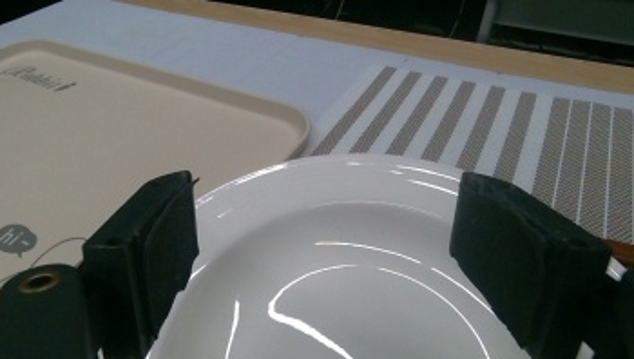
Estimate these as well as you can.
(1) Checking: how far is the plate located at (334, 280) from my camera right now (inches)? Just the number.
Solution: 7.4
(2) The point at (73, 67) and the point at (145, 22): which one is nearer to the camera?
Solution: point at (73, 67)
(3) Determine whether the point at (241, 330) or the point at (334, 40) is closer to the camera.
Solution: point at (241, 330)
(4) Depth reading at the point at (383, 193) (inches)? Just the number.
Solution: 7.9
